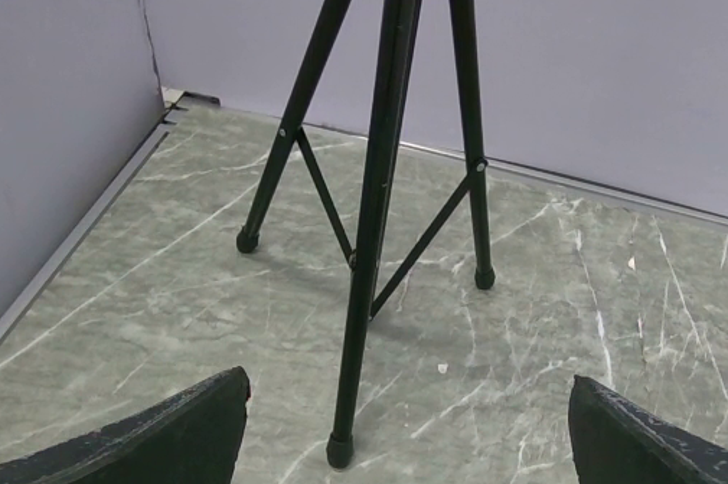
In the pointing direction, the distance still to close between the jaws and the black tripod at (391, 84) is 0.183 m.
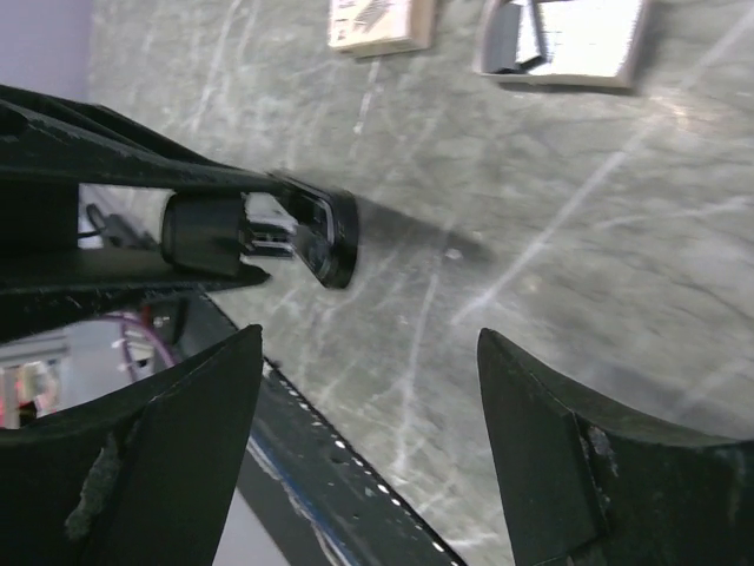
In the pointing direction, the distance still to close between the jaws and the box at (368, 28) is 0.153 m.
